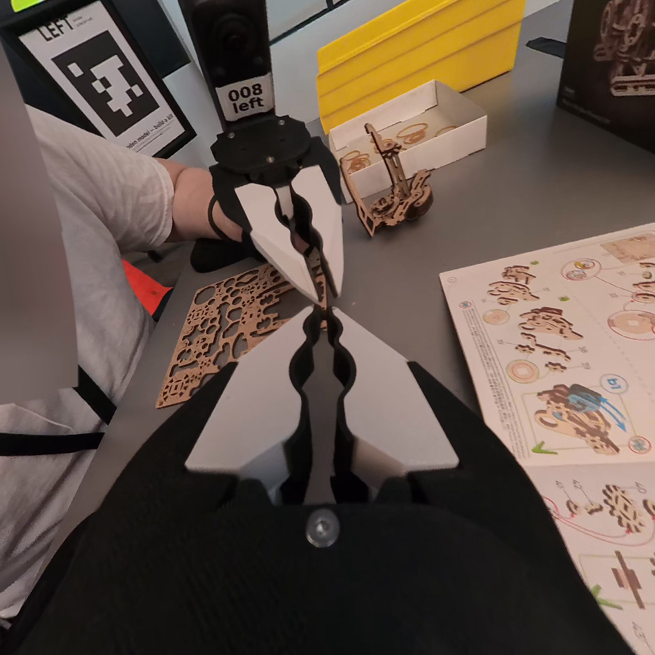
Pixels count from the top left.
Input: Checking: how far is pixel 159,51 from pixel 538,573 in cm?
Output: 158.7 cm.
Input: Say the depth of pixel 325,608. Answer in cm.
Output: 4.1 cm.
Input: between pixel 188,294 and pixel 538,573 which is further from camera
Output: Pixel 188,294.
